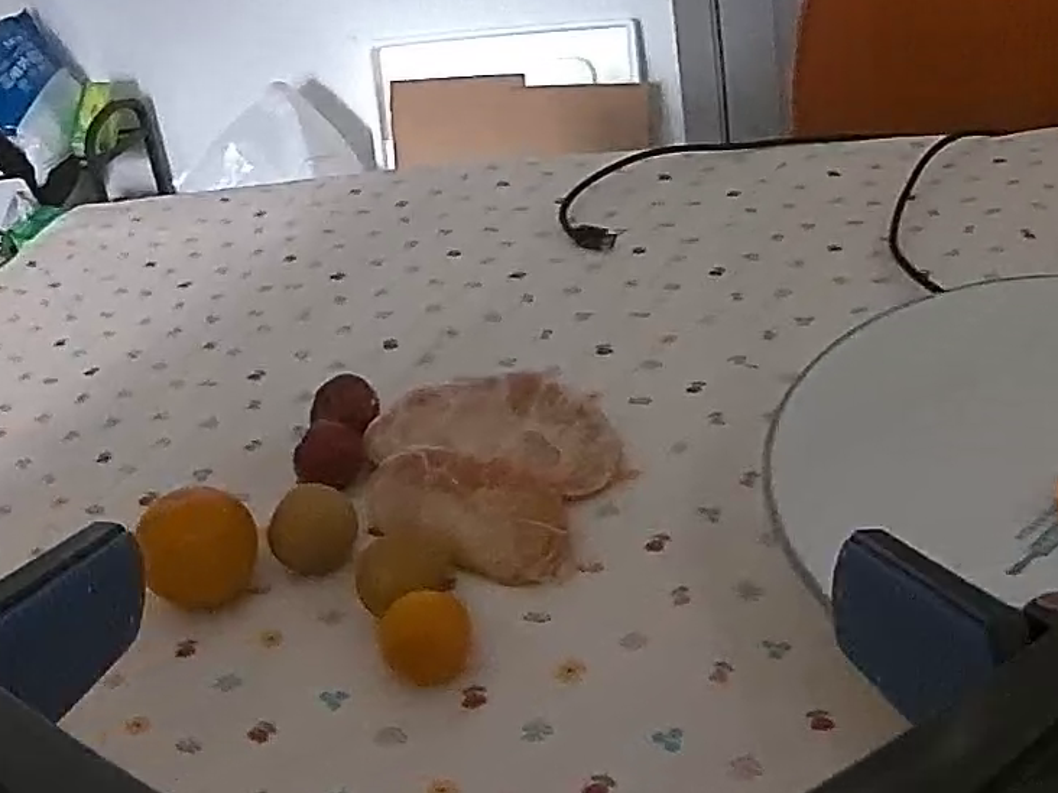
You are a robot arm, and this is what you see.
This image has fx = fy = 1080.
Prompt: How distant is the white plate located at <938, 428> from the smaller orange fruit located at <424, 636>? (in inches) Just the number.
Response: 6.6

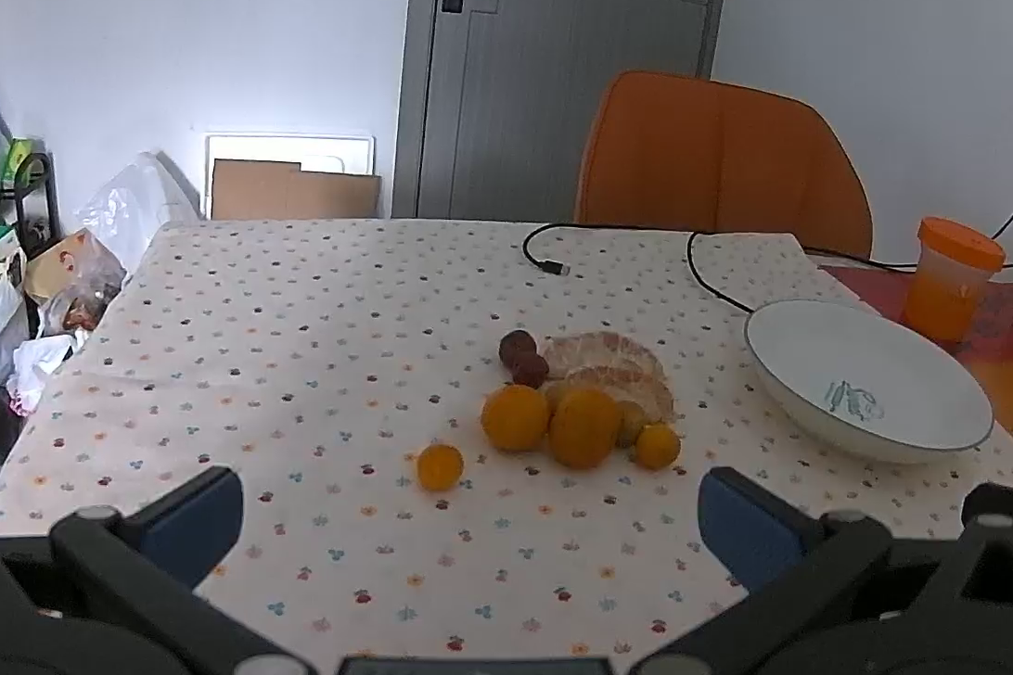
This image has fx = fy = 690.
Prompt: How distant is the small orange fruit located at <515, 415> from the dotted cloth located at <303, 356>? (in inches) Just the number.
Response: 6.2

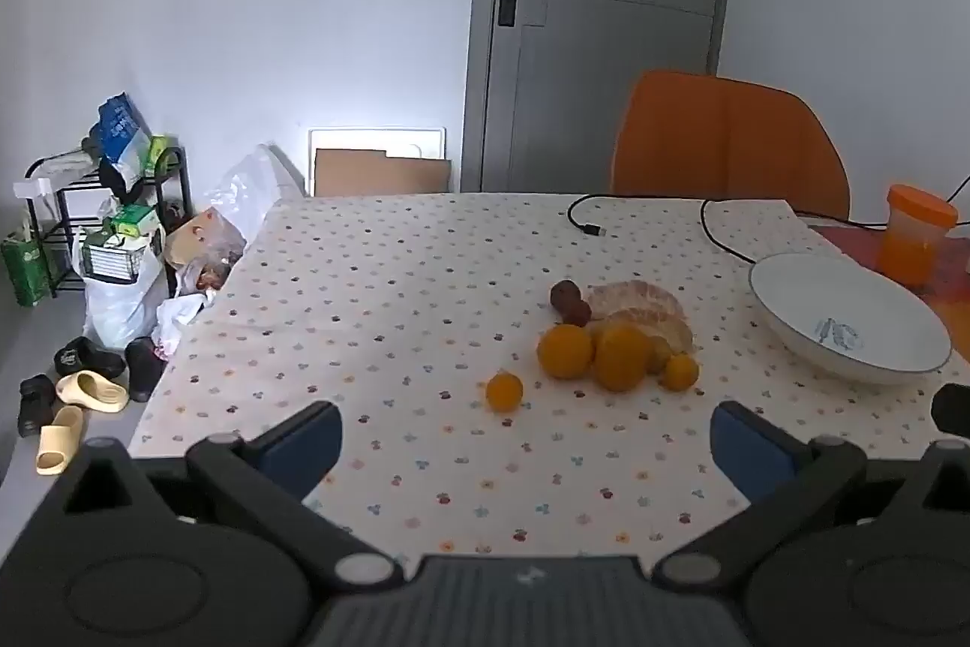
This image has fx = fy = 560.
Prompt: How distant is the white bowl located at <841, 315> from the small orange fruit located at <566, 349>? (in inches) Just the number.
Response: 11.9

